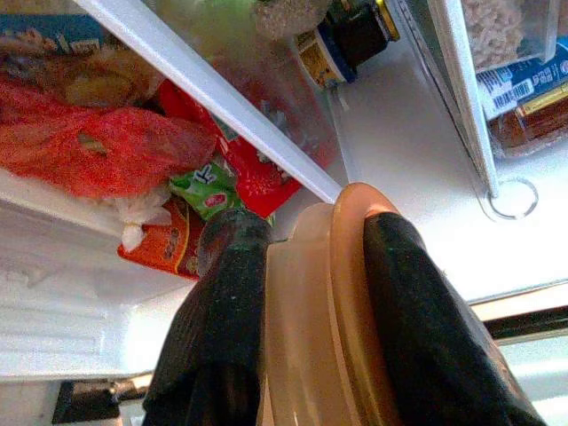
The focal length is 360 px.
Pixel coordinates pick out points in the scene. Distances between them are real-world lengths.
Prompt: What's the distance between the spot at column 429, row 192 and the spot at column 210, row 276?
Response: About 40 centimetres, straight-line.

Prompt: Which is more close to camera, the spot at column 495, row 19 or the spot at column 210, row 276?
Response: The spot at column 210, row 276, I think.

Prompt: Where along the depth axis is the spot at column 429, row 192, counting from the camera?
Response: It's 43 centimetres away.

